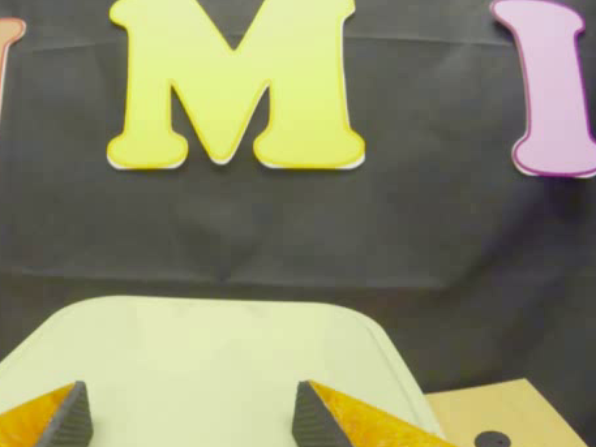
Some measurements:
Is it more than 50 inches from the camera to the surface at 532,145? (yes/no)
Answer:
no
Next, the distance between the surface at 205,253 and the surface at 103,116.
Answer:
267 millimeters
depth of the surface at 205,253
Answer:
568 millimeters
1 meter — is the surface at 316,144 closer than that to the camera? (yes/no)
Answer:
yes
